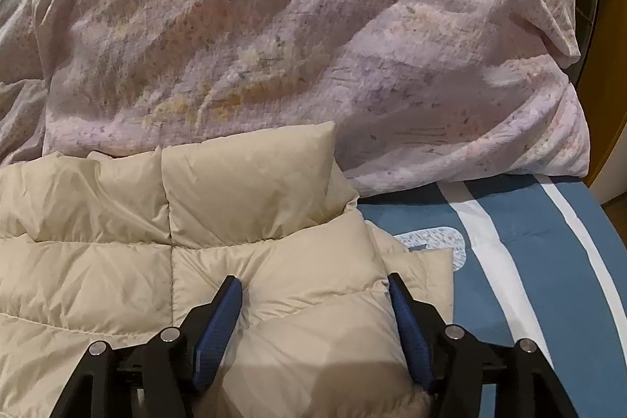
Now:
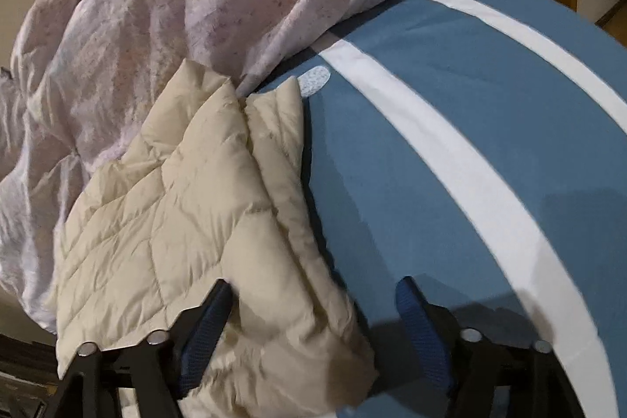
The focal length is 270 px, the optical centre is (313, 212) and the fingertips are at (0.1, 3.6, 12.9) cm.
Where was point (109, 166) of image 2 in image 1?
[75, 169]
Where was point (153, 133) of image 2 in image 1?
[188, 190]
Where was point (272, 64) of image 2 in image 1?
[403, 186]
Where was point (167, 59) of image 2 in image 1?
[277, 65]
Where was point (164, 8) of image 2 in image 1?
out of view
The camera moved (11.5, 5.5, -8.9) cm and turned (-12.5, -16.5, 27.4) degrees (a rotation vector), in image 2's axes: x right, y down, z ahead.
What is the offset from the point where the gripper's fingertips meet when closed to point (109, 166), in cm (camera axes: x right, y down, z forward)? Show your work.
Match in image 1: (75, 169)
Lens distortion: too large to triangulate
Estimated depth ≈ 20.8 cm
Right of the camera ≈ -20.2 cm
Down from the camera ≈ -4.5 cm
Offset = (right, down, depth) - fingertips = (-20.2, -4.5, 20.8) - (0.1, 3.6, 12.9) = (-20.3, -8.1, 7.9) cm
Between the fingers? no
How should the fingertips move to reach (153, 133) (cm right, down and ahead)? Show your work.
Match in image 1: (188, 190)
Lens distortion: too large to triangulate
Estimated depth ≈ 20.2 cm
Right of the camera ≈ -14.2 cm
Down from the camera ≈ -7.0 cm
Offset = (right, down, depth) - fingertips = (-14.2, -7.0, 20.2) - (0.1, 3.6, 12.9) = (-14.3, -10.6, 7.3) cm
Between the fingers? no
